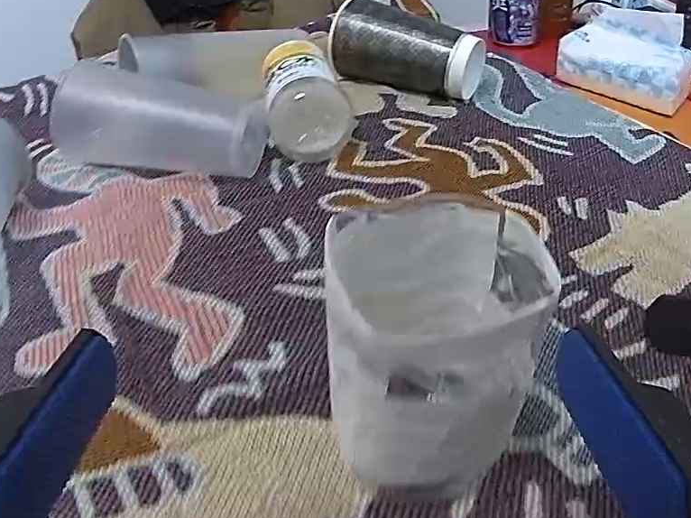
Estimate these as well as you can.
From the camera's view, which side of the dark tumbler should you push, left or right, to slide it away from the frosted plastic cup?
left
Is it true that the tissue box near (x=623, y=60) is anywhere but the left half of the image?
yes
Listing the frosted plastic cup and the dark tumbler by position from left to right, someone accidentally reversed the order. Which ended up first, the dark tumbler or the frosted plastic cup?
the dark tumbler
